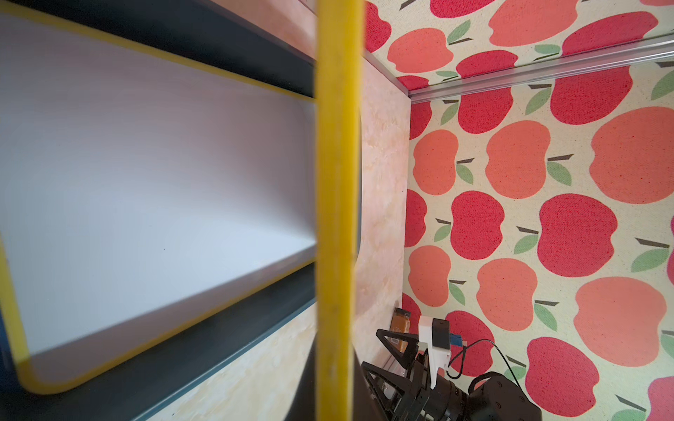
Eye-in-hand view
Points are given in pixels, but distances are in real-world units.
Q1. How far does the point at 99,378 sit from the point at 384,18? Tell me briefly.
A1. Close to 566 mm.

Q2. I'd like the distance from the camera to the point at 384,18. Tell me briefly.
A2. The depth is 428 mm.

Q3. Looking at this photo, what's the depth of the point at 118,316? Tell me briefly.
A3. Roughly 165 mm.

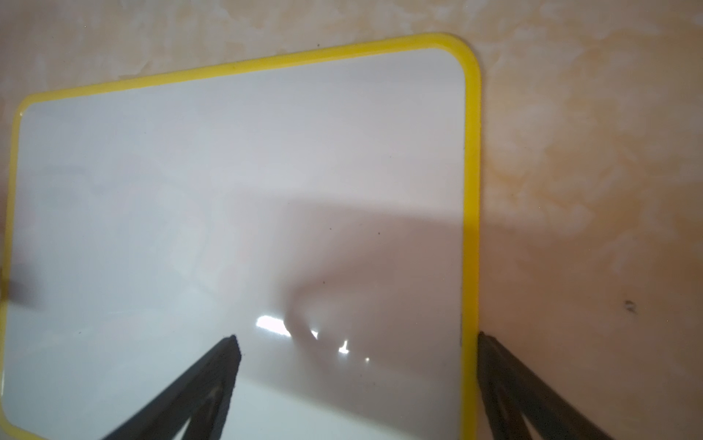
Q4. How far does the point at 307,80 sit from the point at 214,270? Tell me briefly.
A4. Close to 104 mm.

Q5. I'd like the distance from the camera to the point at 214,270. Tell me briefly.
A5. The depth is 132 mm.

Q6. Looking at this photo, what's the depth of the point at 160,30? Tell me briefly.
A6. Roughly 151 mm.

